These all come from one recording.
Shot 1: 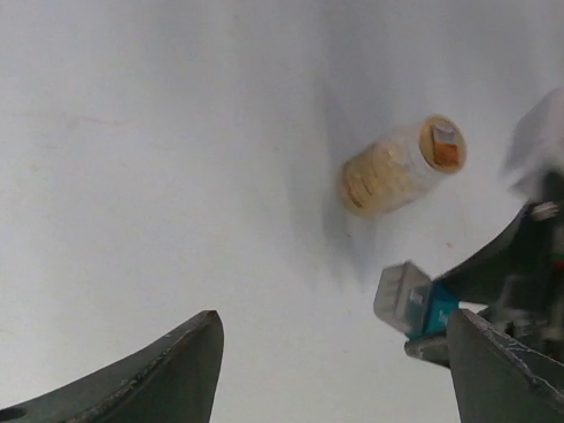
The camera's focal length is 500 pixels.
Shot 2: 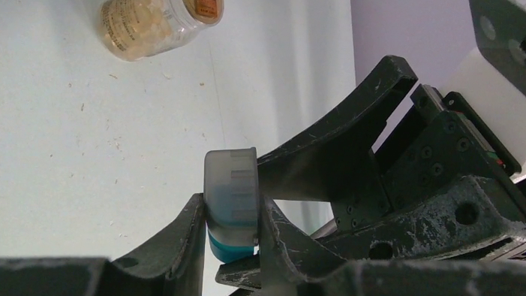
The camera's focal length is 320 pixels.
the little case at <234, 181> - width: 2.1 cm
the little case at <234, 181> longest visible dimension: 5.2 cm
